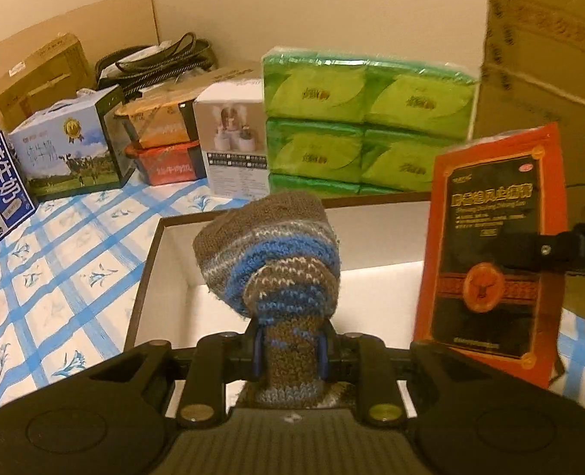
Prompt: Checking: how far is point (117, 271) from my camera right now?
Response: It's 0.436m away.

Prompt: Can you tell how far point (132, 24) is from the camera?
Response: Estimated at 1.182m.

Prompt: Of point (97, 411) and point (264, 160), which is a longer way from the camera?
Response: Point (264, 160) lies farther out.

Prompt: What distance separates point (264, 160) from point (117, 271)?
Response: About 0.284m.

